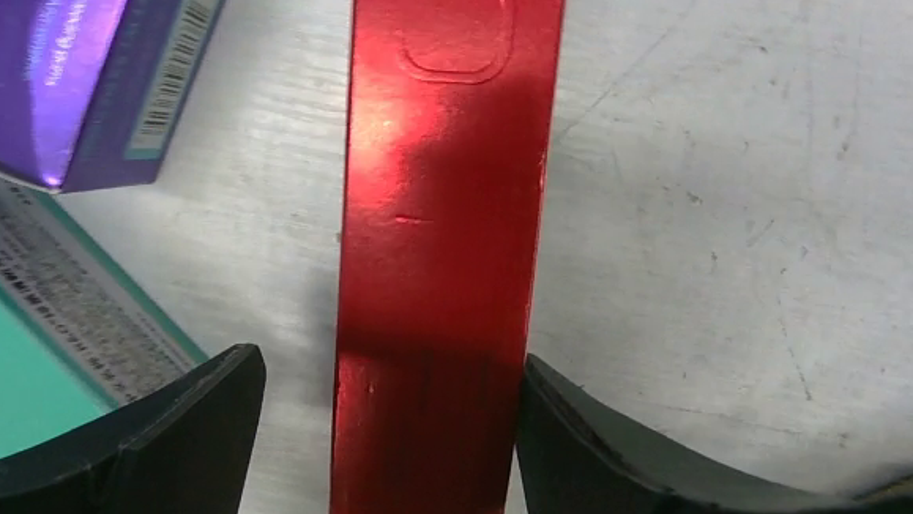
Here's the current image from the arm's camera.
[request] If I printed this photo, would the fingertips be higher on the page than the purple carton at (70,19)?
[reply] No.
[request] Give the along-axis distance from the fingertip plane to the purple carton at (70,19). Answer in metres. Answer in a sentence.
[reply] Only counting the approach direction, the purple carton at (70,19) is forward of the fingertip plane by 0.037 metres.
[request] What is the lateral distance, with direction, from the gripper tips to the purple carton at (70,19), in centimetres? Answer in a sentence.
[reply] To be in line with the purple carton at (70,19), the fingertips should slide 6.2 centimetres to the left.
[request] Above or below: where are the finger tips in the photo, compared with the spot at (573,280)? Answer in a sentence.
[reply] In the photo, the finger tips are below the spot at (573,280).
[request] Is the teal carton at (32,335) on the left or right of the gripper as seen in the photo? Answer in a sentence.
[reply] To reach the teal carton at (32,335), the hand has to go left.
